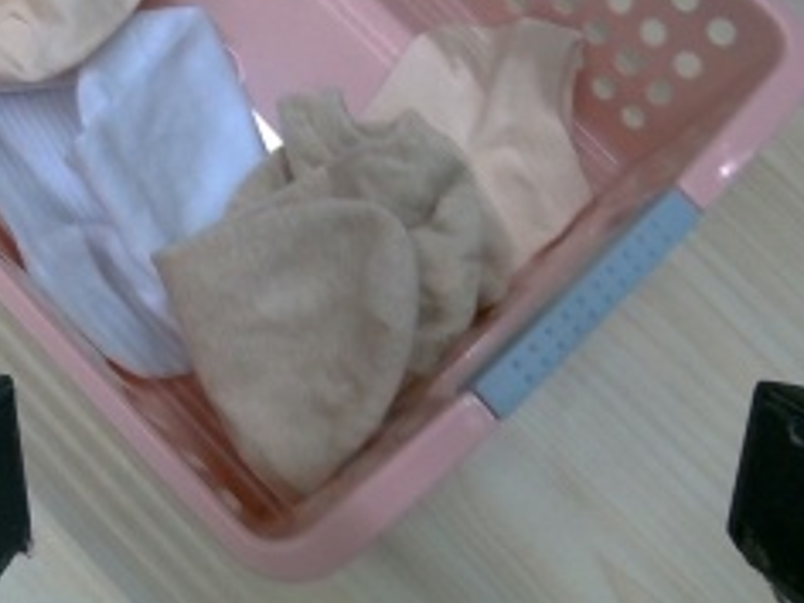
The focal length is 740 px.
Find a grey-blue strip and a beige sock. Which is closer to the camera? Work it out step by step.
Grey-blue strip: pixel (628, 264), depth ≈ 18.7 cm
Beige sock: pixel (482, 76), depth ≈ 27.7 cm
Comparison: 18.7 < 27.7
Answer: grey-blue strip
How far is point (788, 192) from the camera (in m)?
0.290
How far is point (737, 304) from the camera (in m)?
0.279
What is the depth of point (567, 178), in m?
0.267
